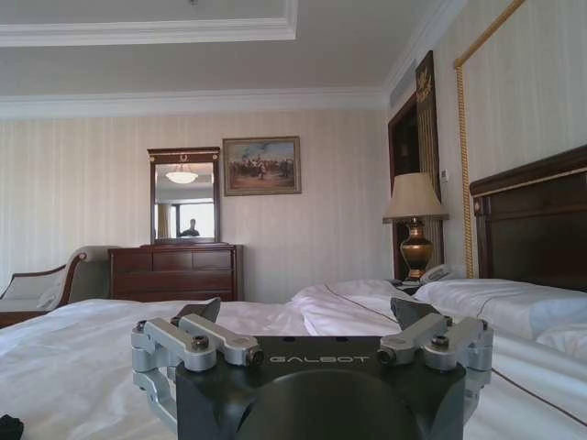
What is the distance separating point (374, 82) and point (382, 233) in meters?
1.536

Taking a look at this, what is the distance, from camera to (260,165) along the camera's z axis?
12.109 ft

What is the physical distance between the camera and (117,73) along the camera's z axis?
322.1 cm

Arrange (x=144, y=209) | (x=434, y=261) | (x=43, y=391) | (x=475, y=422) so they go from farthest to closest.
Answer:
(x=144, y=209) → (x=434, y=261) → (x=43, y=391) → (x=475, y=422)

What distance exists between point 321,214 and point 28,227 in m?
2.961

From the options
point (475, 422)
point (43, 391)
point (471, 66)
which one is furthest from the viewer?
point (471, 66)

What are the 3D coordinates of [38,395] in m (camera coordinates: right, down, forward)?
(-0.471, 0.326, 0.667)

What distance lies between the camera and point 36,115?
3665 mm

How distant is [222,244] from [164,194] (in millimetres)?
893

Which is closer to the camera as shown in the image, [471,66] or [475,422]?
[475,422]

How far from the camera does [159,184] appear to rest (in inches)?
142.72

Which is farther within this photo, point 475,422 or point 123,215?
point 123,215

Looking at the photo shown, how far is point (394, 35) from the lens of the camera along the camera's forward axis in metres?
2.824

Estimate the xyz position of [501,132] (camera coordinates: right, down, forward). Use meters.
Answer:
(1.069, -0.454, 1.806)

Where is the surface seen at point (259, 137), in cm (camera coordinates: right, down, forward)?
(-31.6, -86.7, 370.7)

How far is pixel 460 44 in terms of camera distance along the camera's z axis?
7.159ft

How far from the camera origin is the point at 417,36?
9.143 ft

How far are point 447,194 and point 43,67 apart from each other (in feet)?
11.270

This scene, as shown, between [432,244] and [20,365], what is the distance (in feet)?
7.275

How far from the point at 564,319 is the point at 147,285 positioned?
295.8cm

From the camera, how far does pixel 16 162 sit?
142.92 inches

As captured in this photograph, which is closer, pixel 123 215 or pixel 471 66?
pixel 471 66

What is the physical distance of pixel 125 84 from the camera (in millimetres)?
3450
